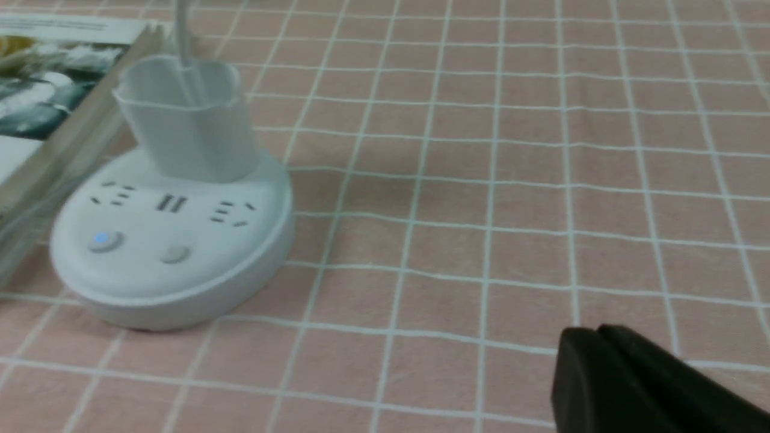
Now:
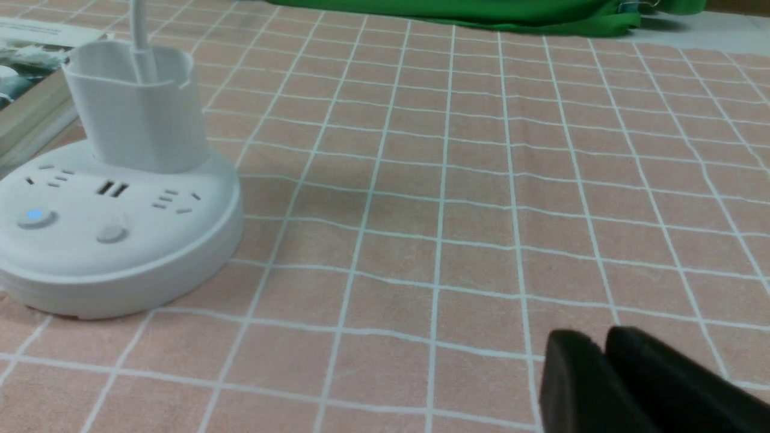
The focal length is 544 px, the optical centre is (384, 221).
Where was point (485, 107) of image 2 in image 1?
[539, 63]
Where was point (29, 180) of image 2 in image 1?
[94, 200]
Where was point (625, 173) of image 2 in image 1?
[690, 135]
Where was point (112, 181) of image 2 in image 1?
[170, 195]
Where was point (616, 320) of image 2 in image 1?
[668, 309]
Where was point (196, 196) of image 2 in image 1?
[250, 206]
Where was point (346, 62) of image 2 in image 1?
[390, 19]
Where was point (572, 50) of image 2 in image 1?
out of view
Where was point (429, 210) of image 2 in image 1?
[479, 195]
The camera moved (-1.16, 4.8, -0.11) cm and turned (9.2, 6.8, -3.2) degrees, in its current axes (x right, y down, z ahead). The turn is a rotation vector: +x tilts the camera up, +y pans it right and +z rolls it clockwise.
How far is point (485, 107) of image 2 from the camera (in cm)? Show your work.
Match in image 1: (539, 63)
Lens distortion: small
Without the rotation = (539, 63) rotated by (-9.2, -6.8, 3.2) degrees = (473, 164)
Parallax in y = 164 - 107 = 57 px
Pixels from centre = 164 - 221 = -57 px
Depth = (focal length × move down - pixels from centre × move ahead) / parallax = (544 × 4.8 - (-57) × (-0.11)) / 57 = (2611.2 - 6.27) / 57 = 2604.93 / 57 = 45.7 cm
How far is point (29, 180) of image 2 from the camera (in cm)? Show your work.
Match in image 1: (94, 200)
Lens distortion: small
Without the rotation = (94, 200) rotated by (-9.2, -6.8, 3.2) degrees = (3, 270)
Parallax in y = 270 - 180 = 90 px
Pixels from centre = 270 - 221 = 49 px
Depth = (focal length × move down - pixels from centre × move ahead) / parallax = (544 × 4.8 - 49 × (-0.11)) / 90 = (2611.2 - (-5.39)) / 90 = 2616.59 / 90 = 29.1 cm
